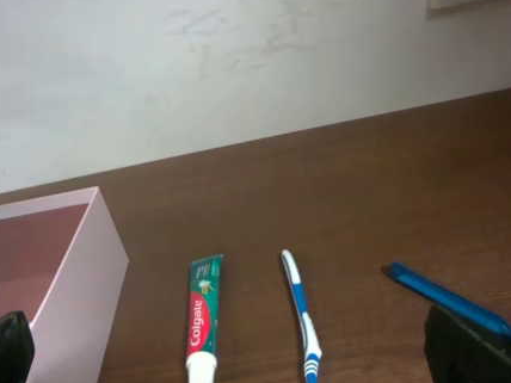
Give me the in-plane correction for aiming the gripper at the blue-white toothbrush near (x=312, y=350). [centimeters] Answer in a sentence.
Aligning the claw with the blue-white toothbrush near (x=312, y=350) in the gripper frame takes 6.3 cm to the right and 13.6 cm down.
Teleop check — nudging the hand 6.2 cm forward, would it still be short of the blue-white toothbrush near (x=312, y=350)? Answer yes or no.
yes
